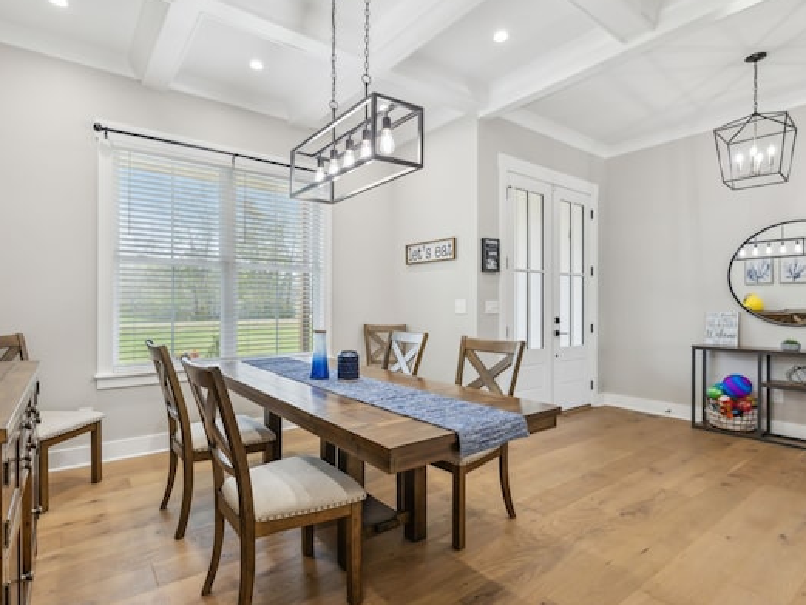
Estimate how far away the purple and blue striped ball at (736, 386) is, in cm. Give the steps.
Opposite edges: (721, 386), (752, 386)
Real size: about 27.0 cm
Size in pixels = 752 - 721 = 31 px
Focal length: about 440 px
Depth = focal length * real size / size in pixels = 440 * 27.0 / 31 = 383.2 cm
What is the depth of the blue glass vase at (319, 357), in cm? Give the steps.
Opposite edges: (319, 329), (319, 379)
Real size: about 27.1 cm
Size in pixels = 379 - 329 = 50 px
Depth = focal length * real size / size in pixels = 440 * 27.1 / 50 = 238.5 cm
